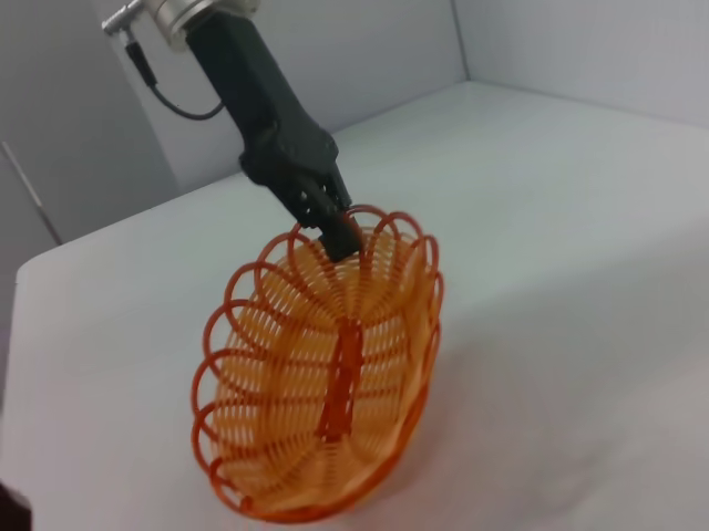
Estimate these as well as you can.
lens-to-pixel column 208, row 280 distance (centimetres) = 56.2
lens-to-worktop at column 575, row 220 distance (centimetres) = 46.3
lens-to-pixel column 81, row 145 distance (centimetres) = 98.4
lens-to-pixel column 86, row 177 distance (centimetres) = 100.9
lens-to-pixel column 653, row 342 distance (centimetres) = 33.5
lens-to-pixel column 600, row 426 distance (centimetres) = 29.8
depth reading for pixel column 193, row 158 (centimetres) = 82.0
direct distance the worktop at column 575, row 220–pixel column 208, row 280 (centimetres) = 29.5
